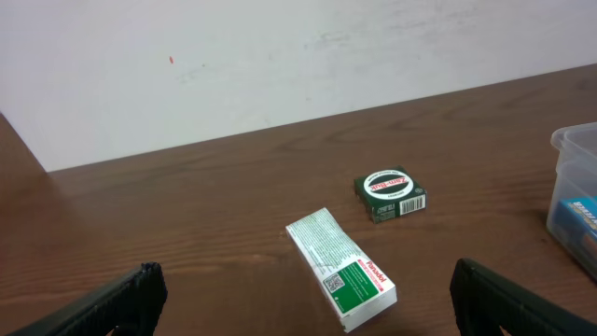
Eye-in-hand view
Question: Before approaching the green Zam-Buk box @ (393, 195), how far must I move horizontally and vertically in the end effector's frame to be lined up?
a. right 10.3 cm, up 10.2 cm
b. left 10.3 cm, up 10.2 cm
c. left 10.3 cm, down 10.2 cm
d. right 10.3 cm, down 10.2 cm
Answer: d

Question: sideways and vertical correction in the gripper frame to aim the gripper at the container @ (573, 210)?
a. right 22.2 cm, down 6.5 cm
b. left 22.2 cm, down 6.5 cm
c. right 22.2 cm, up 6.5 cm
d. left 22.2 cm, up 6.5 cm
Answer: a

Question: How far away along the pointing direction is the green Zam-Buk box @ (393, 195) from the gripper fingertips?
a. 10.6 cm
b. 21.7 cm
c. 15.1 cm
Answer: b

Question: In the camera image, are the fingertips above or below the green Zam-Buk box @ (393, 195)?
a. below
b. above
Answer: a

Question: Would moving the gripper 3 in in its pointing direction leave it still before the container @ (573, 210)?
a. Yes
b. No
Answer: a

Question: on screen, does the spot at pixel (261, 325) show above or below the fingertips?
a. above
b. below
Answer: b

